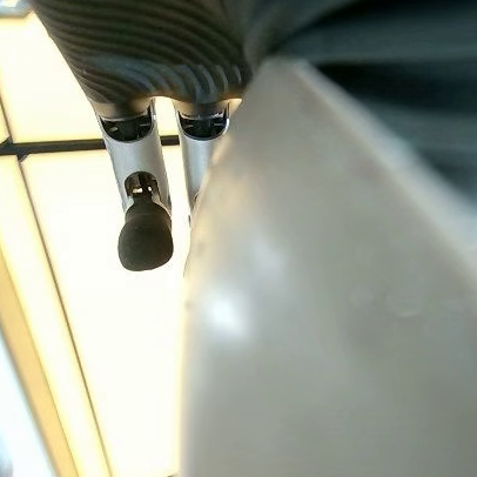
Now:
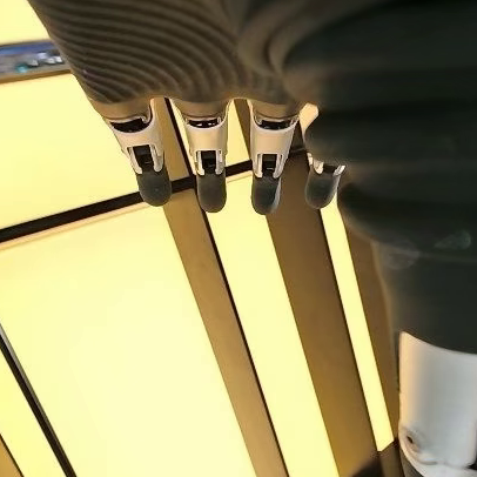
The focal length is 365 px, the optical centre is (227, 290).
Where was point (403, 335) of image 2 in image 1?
moved
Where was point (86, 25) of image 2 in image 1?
on the gripper
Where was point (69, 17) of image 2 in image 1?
on the gripper
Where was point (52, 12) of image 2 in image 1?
on the gripper
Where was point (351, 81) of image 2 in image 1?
on the gripper
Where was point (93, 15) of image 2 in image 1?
on the gripper
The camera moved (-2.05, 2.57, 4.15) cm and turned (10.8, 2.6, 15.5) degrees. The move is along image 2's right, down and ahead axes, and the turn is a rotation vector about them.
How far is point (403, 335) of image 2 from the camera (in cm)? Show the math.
In image 1: it moved, so can't triangulate
Estimated depth ≈ 6.4 cm
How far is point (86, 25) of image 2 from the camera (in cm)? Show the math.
In image 1: it moves with the camera, so can't triangulate
Estimated depth ≈ 7.1 cm
